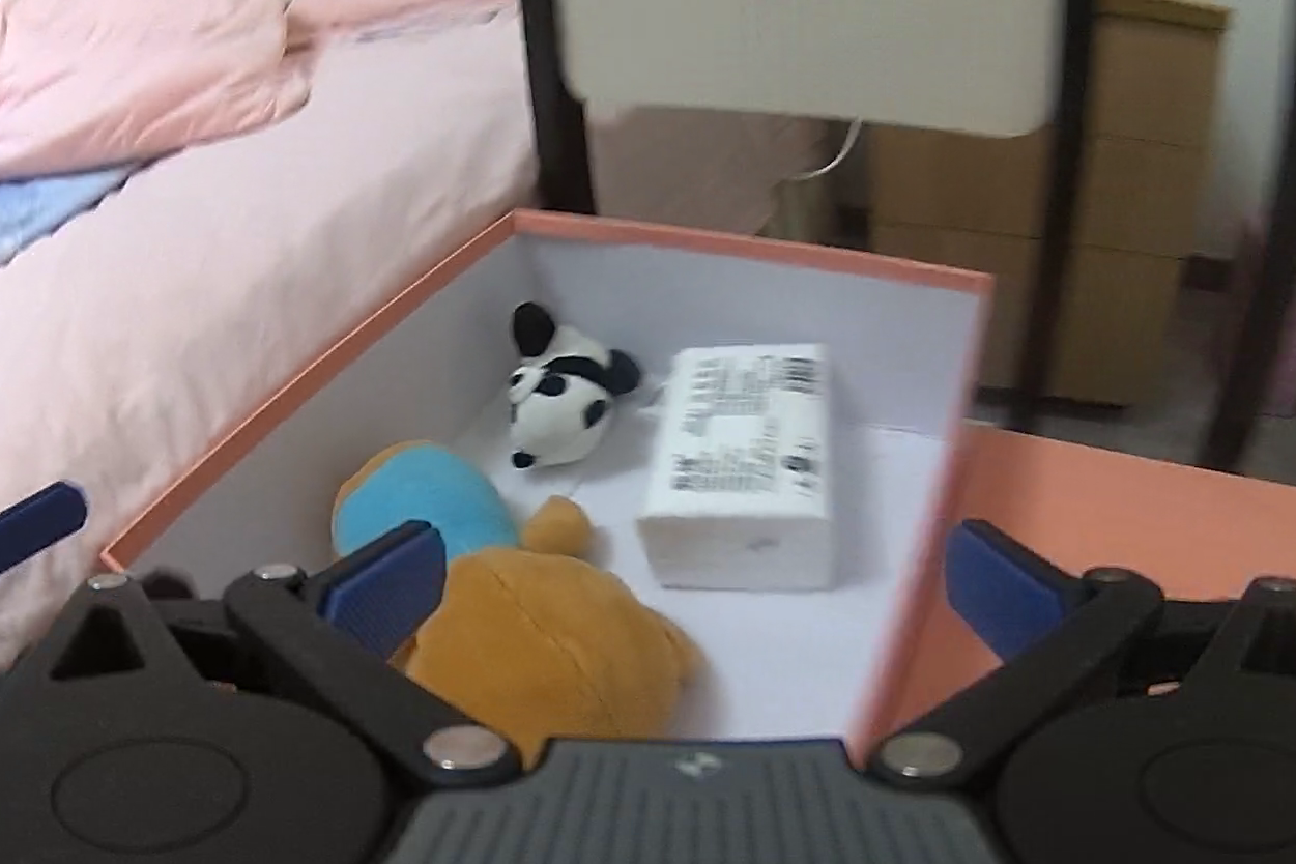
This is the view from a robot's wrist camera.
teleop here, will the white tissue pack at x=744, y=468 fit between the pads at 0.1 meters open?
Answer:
Yes
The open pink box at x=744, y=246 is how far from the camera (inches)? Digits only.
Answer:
16.6
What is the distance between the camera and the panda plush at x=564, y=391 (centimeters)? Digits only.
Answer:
41.5
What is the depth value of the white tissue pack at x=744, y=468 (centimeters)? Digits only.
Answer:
34.9
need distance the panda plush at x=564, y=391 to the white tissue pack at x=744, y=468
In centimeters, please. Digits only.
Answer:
11.8
